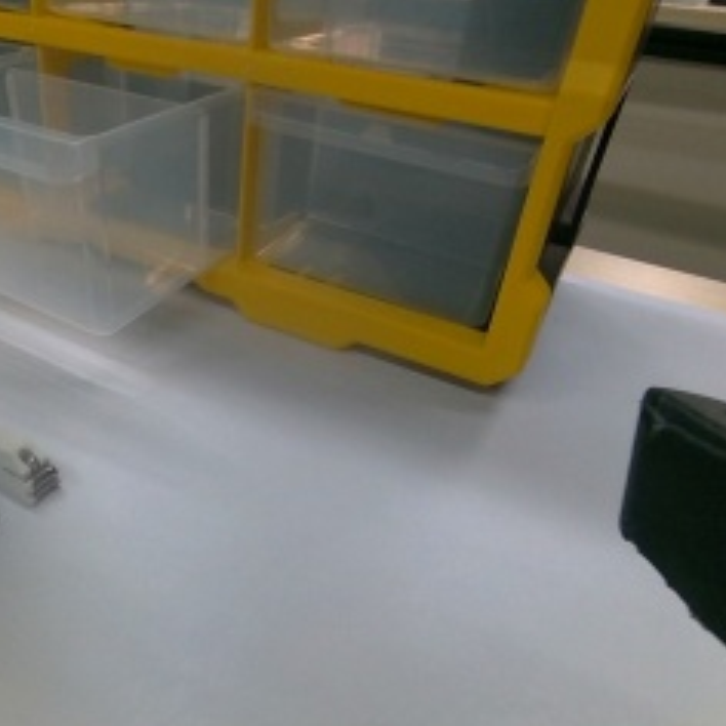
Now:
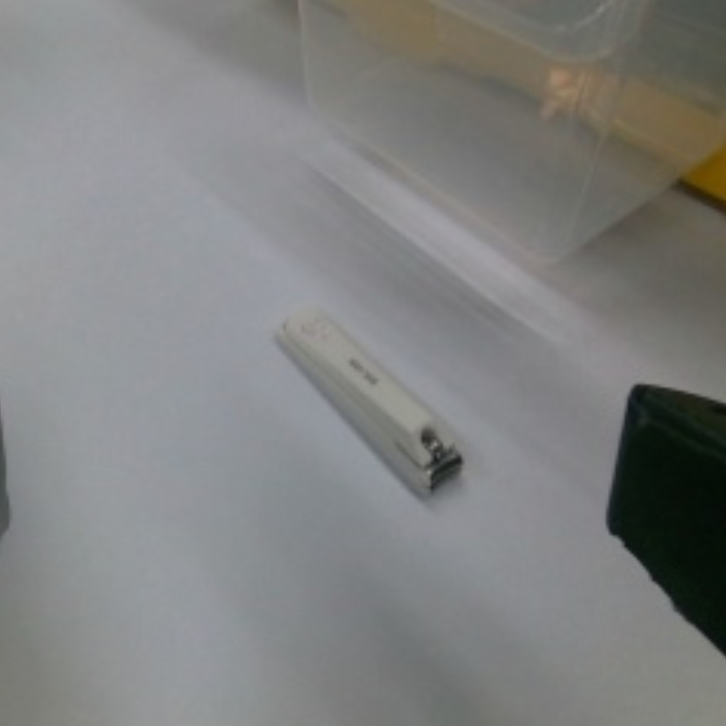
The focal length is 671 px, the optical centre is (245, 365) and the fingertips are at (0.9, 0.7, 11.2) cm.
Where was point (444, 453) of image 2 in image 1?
[40, 466]
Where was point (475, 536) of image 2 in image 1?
[73, 522]
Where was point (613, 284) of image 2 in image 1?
[166, 357]
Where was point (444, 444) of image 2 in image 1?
[39, 459]
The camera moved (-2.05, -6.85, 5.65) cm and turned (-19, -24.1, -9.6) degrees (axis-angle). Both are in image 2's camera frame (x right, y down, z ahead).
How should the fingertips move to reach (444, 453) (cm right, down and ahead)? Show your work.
In image 1: (40, 466)
Lens distortion: small
With the camera's turn undone = (40, 466) rotated by (19, 24.1, 9.6) degrees = (335, 228)
Disparity in y = 228 - 453 = -225 px
Pixels from centre = 228 - 365 = -137 px
Depth = (focal length · move down - pixels from centre · move ahead) / disparity = (671 · (-6.85) - (-137) · 5.65) / (-225) = (-4596.35 - (-774.05)) / (-225) = -3822.3 / (-225) = 17.0 cm
Right of the camera = (x - centre x) · depth / focal length = (444 - 245) · 17.0 / 671 = 5.0 cm
Down from the camera = (y - centre y) · depth / focal length = (453 - 365) · 17.0 / 671 = 2.2 cm
Offset = (right, down, depth) - fingertips = (5.0, 2.2, 17.0) - (0.9, 0.7, 11.2) = (4.1, 1.5, 5.8) cm
Between the fingers? no
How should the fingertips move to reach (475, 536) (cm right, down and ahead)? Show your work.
In image 1: (73, 522)
Lens distortion: small
With the camera's turn undone = (73, 522) rotated by (19, 24.1, 9.6) degrees = (358, 287)
Disparity in y = 287 - 536 = -249 px
Pixels from centre = 287 - 365 = -78 px
Depth = (focal length · move down - pixels from centre · move ahead) / disparity = (671 · (-6.85) - (-78) · 5.65) / (-249) = (-4596.35 - (-440.7)) / (-249) = -4155.65 / (-249) = 16.7 cm
Right of the camera = (x - centre x) · depth / focal length = (475 - 245) · 16.7 / 671 = 5.7 cm
Down from the camera = (y - centre y) · depth / focal length = (536 - 365) · 16.7 / 671 = 4.3 cm
Offset = (right, down, depth) - fingertips = (5.7, 4.3, 16.7) - (0.9, 0.7, 11.2) = (4.8, 3.6, 5.5) cm
Between the fingers? no
